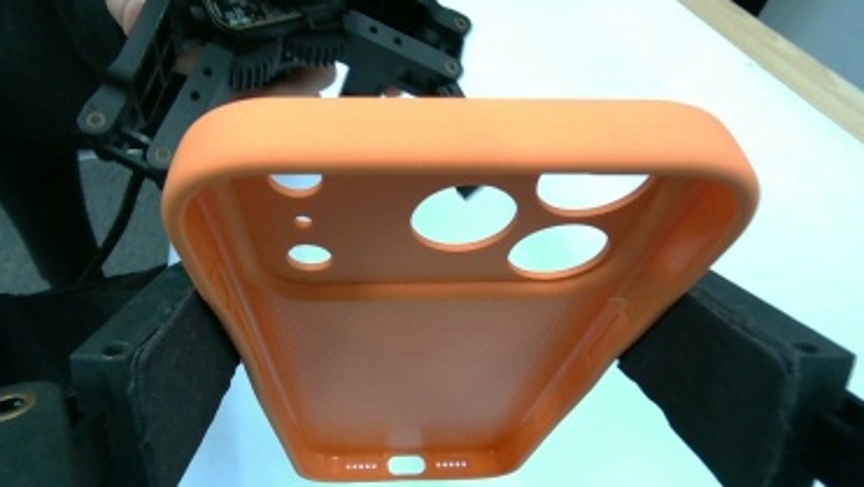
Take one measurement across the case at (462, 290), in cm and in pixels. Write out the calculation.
Physical size ~ 7.0 cm
Endpoints: (199, 290), (685, 290)
Size in pixels = 685 - 199 = 486 px
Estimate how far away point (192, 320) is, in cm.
7.6
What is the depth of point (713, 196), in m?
0.062
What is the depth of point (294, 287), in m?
0.083
